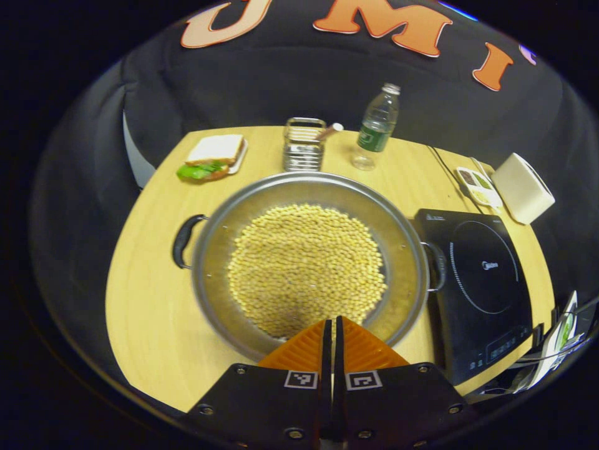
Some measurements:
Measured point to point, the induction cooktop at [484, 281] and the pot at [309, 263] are 10 inches apart.
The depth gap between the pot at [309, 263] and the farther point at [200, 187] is 3 inches.
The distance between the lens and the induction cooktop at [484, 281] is 7 inches.
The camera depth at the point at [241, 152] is 15 inches.
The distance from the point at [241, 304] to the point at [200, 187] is 10 inches.
